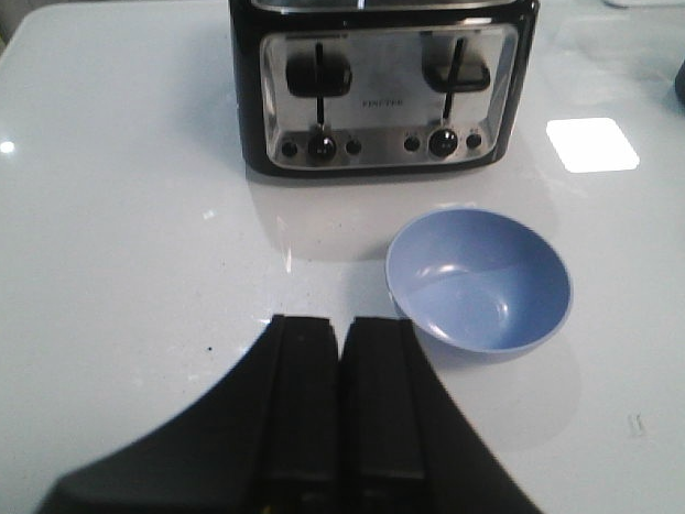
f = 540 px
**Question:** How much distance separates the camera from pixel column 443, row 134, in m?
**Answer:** 0.500 m

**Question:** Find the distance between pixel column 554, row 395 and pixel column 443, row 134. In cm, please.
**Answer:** 24.4 cm

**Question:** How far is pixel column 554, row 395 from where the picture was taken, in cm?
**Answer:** 40.0 cm

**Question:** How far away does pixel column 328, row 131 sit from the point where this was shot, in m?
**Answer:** 0.494 m

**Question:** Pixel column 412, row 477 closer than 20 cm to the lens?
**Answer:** yep

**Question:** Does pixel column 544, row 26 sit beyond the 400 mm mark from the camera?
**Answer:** yep

